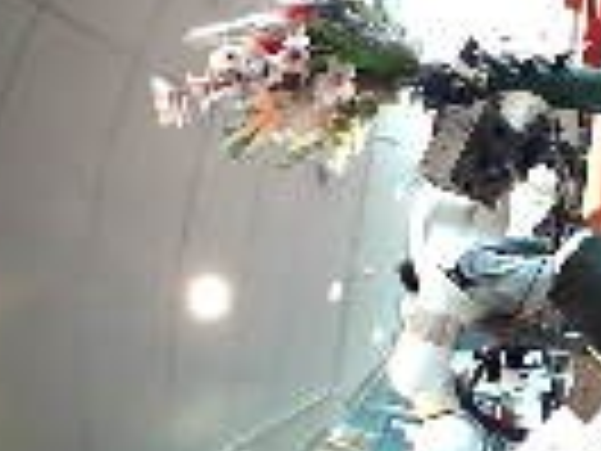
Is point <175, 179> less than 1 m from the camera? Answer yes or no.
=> No
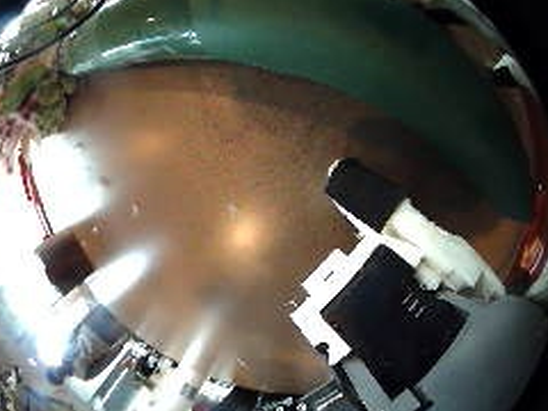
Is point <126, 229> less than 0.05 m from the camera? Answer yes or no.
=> No
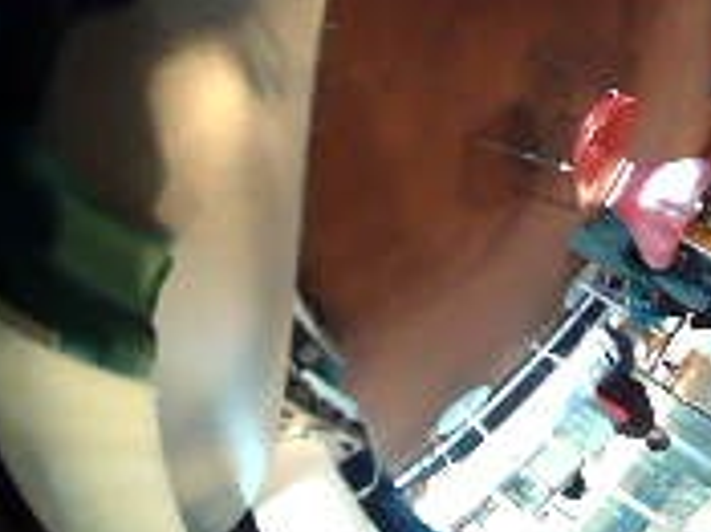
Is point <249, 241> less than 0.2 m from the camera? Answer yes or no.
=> Yes
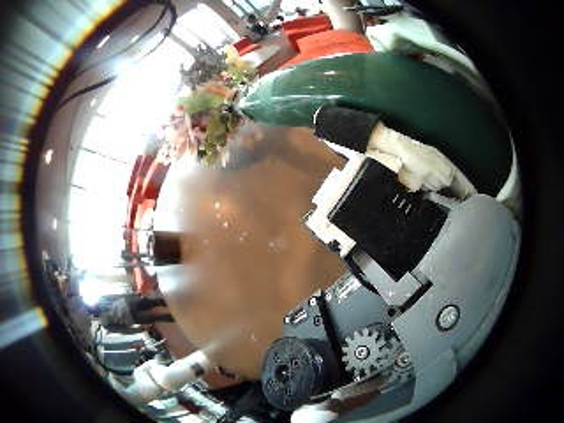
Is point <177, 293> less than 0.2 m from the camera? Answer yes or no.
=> No
